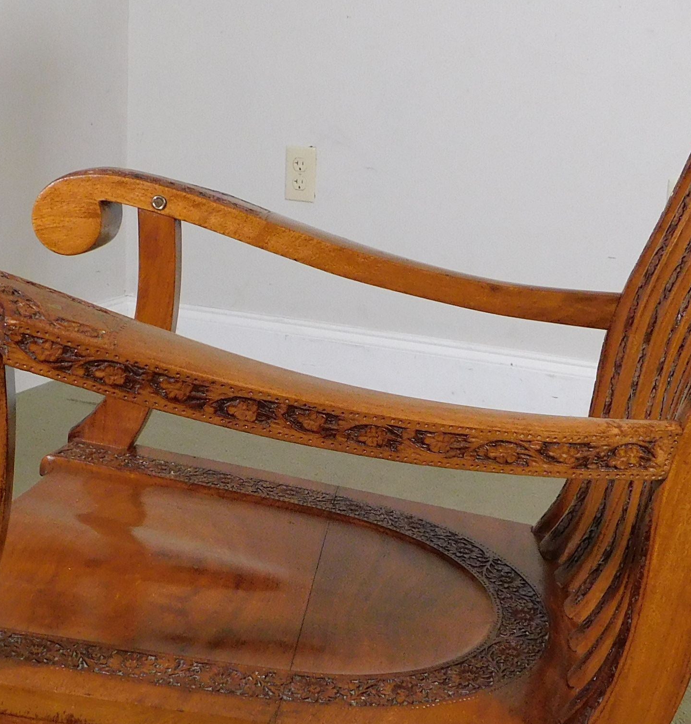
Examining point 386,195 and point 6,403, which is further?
point 386,195

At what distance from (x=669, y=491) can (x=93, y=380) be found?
0.33 m

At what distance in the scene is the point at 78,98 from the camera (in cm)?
264

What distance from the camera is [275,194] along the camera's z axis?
2716 millimetres

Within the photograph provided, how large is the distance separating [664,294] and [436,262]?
62.5 inches

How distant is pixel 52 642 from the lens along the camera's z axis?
0.84m

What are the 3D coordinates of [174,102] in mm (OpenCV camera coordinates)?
(-343, -520, 2762)

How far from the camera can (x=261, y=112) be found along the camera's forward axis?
2.70m

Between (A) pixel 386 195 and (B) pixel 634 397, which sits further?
(A) pixel 386 195

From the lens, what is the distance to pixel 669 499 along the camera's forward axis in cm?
78

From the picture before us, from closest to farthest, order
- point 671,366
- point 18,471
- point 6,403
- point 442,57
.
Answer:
point 6,403 → point 671,366 → point 18,471 → point 442,57

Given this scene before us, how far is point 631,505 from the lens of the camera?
95 centimetres

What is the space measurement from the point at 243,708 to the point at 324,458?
1.56 m

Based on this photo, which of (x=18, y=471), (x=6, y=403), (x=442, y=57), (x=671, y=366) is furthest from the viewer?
(x=442, y=57)

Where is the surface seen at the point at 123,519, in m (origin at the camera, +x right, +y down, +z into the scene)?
(-0.17, 0.12, 1.04)

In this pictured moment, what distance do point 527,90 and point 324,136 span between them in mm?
410

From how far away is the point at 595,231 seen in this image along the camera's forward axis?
2520 mm

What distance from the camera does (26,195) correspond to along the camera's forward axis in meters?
2.54

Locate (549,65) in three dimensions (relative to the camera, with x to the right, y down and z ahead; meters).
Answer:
(0.37, -0.54, 2.49)

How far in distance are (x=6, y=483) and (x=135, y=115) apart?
2.10 metres

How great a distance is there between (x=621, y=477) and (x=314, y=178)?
1.98 meters

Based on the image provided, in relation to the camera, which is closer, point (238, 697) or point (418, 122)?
point (238, 697)

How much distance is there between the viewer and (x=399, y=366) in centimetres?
268
